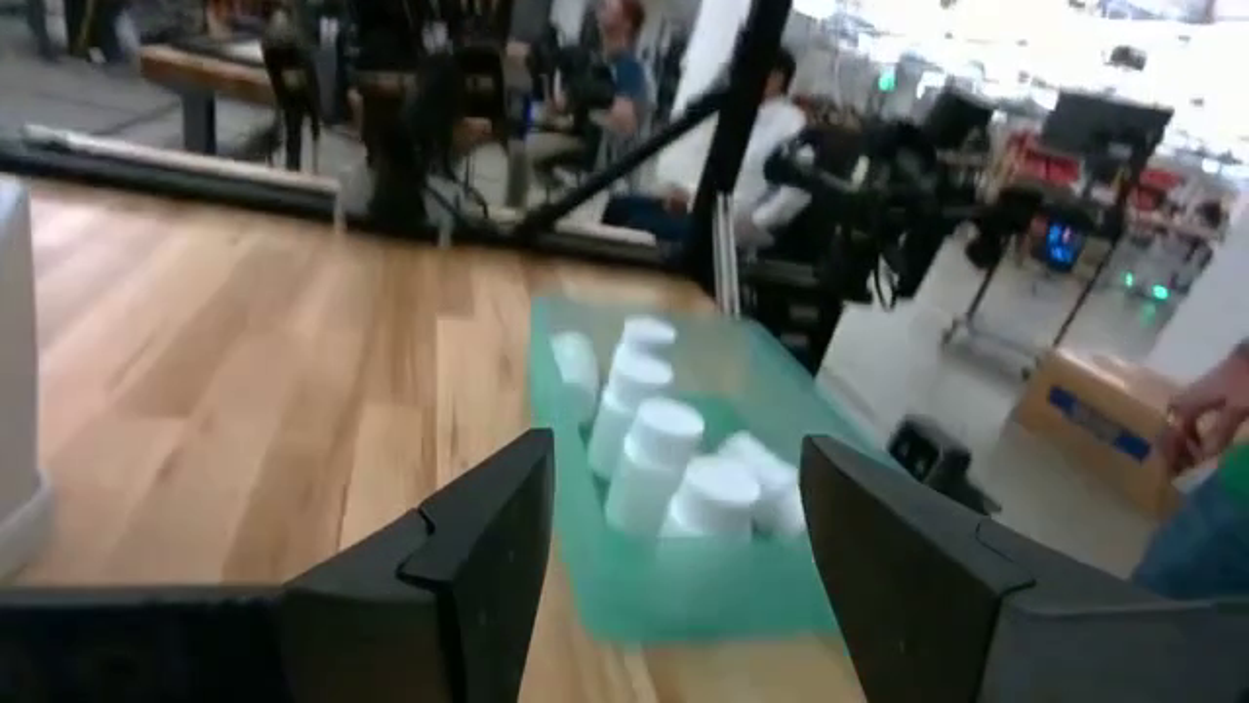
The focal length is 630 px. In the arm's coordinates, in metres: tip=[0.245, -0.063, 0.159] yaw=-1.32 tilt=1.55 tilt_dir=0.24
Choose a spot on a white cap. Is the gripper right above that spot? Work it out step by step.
White cap: at (666, 432)
Spot straight below the gripper: below the image
Gap right in the image ~ 0.029 m
Gap up in the image ~ 0.187 m
Image right, in the arm's axes = (cos(yaw), sin(yaw)) = (cos(-1.32), sin(-1.32)) = (0.248, -0.969)
Image up, in the arm's axes = (-sin(yaw), cos(yaw)) = (0.969, 0.248)
Move = gap right * image right + gap up * image up = 0.029 * (0.248, -0.969) + 0.187 * (0.969, 0.248) = (0.188, 0.018) m
Target = tip + move = (0.245, -0.063) + (0.188, 0.018) = (0.433, -0.045) m
Length of the move = sqrt(0.188**2 + 0.018**2) = 0.189 m
Lined up (within 0.02 m)? 0.189 >= 0.02, so no
